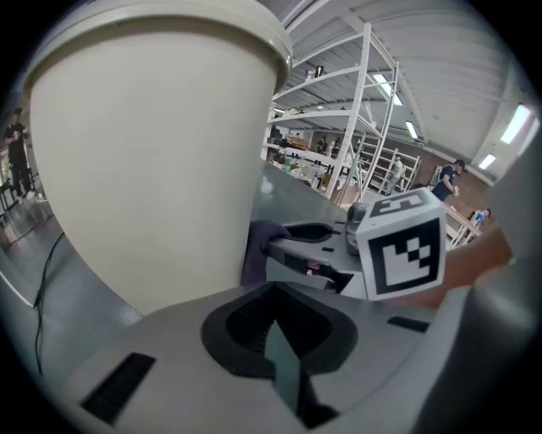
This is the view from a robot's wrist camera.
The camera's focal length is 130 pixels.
Prompt: Find the depth of the cloth located at column 257, row 250. Answer in inches.
Response: 6.1 in

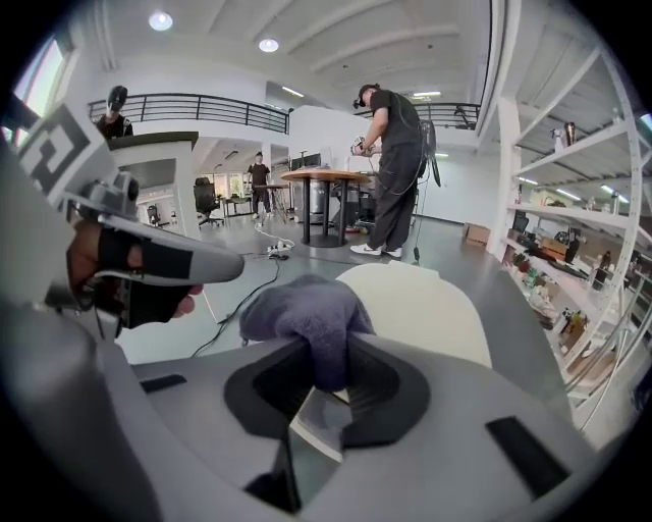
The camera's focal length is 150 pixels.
Prompt: Find the depth of the surface at column 386, row 198. Answer in inches.
Response: 44.3 in

